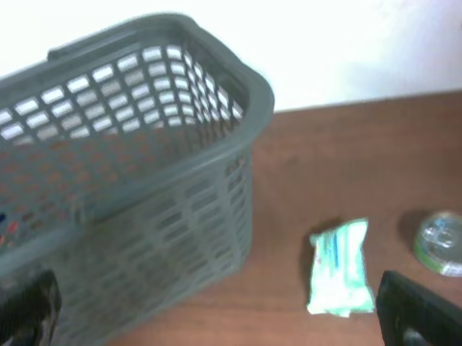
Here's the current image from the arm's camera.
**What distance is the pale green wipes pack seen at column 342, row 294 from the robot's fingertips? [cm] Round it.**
My estimate: 33 centimetres.

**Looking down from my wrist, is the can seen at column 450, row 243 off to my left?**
No

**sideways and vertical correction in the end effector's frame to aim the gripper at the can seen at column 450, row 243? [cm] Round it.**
The gripper should go 29 centimetres to the right and 17 centimetres down.

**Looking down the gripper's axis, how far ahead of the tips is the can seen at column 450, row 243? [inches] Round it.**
Around 10 inches to go.

